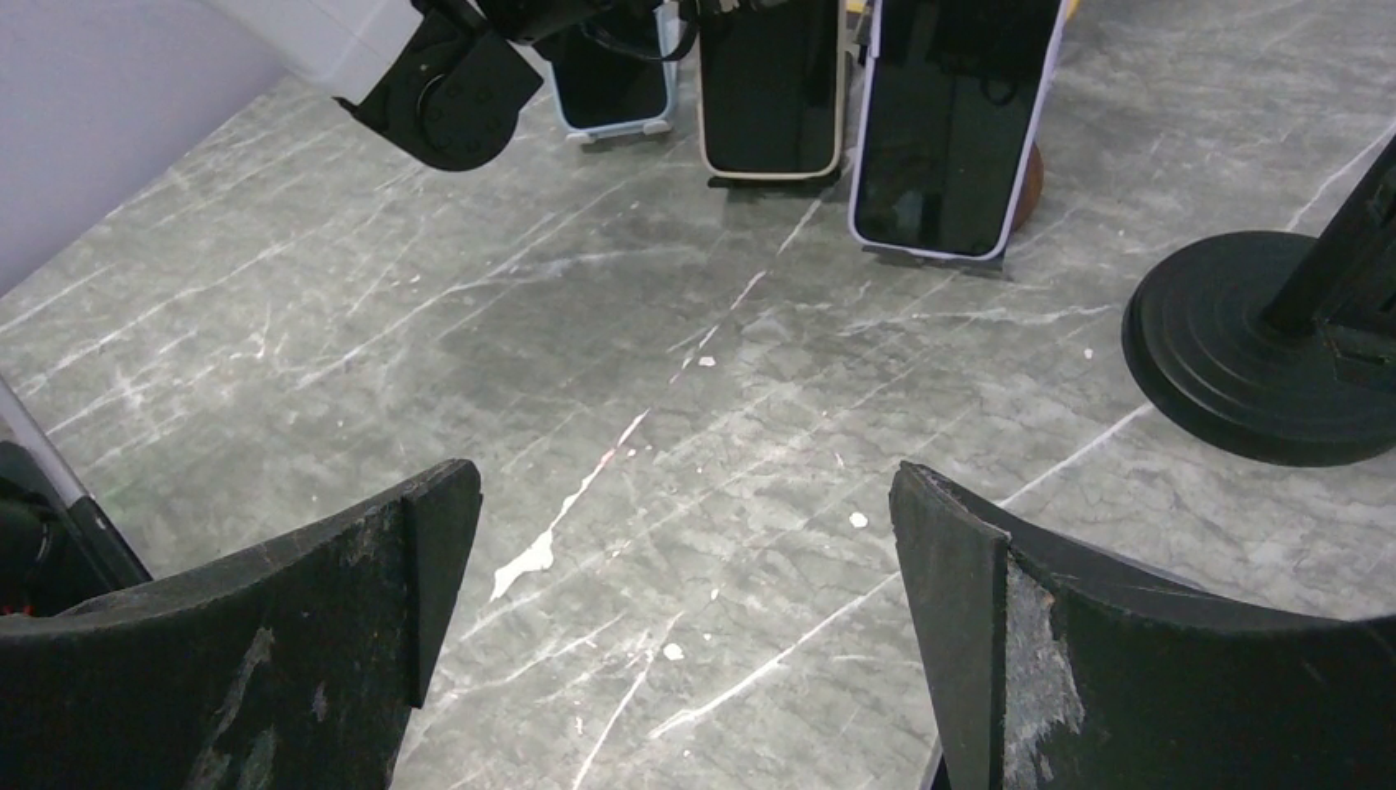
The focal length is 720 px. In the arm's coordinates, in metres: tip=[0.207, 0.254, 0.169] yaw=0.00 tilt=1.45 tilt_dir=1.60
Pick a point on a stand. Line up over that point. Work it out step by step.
Stand: at (1258, 316)
Where the gripper would land: (782, 657)
Offset right in the image ≈ 0.209 m
Offset up in the image ≈ 0.124 m
Image right, in the arm's axes = (cos(yaw), sin(yaw)) = (cos(0.00), sin(0.00)) = (1.000, 0.000)
Image up, in the arm's axes = (-sin(yaw), cos(yaw)) = (0.000, 1.000)
Move = offset right × image right + offset up × image up = 0.209 × (1.000, 0.000) + 0.124 × (0.000, 1.000) = (0.209, 0.124) m
Target = tip + move = (0.207, 0.254) + (0.209, 0.124) = (0.416, 0.378) m
Distance to move = √(0.209² + 0.124²) = 0.243 m
Lined up to begin with (within 0.02 m)? 0.243 ≥ 0.02, so no
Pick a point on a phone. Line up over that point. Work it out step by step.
Phone: at (962, 56)
Where the gripper would land: (782, 657)
Offset right in the image ≈ 0.099 m
Offset up in the image ≈ 0.218 m
Image right, in the arm's axes = (cos(yaw), sin(yaw)) = (cos(0.00), sin(0.00)) = (1.000, 0.000)
Image up, in the arm's axes = (-sin(yaw), cos(yaw)) = (0.000, 1.000)
Move = offset right × image right + offset up × image up = 0.099 × (1.000, 0.000) + 0.218 × (0.000, 1.000) = (0.099, 0.218) m
Target = tip + move = (0.207, 0.254) + (0.099, 0.218) = (0.306, 0.472) m
Distance to move = √(0.099² + 0.218²) = 0.239 m
Lined up to begin with (within 0.02 m)? 0.239 ≥ 0.02, so no
